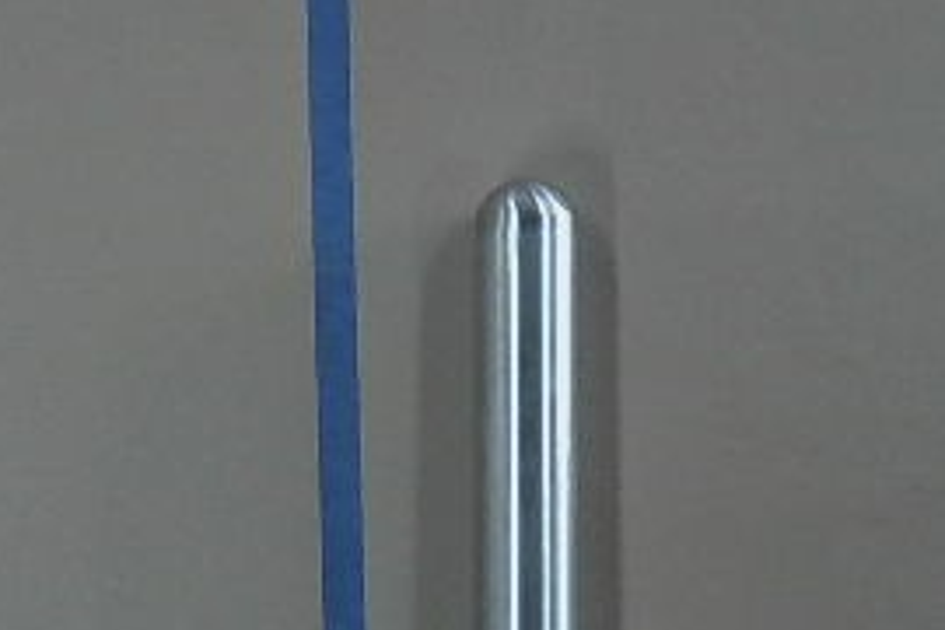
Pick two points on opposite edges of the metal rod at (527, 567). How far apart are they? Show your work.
Physical size ~ 2.1 cm
Endpoints: (484, 567), (575, 567)
Size in the image = 575 - 484 = 91 px
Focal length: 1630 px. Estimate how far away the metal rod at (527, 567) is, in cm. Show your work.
Depth = focal length * physical size / size in the image = 1630 * 2.1 / 91 = 37.6 cm
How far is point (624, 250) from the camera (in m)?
0.392
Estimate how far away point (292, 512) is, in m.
0.382
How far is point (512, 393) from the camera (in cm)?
37.4
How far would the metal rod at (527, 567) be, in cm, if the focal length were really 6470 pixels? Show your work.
Depth = focal length * physical size / size in the image = 6470 * 2.1 / 91 = 149.3 cm
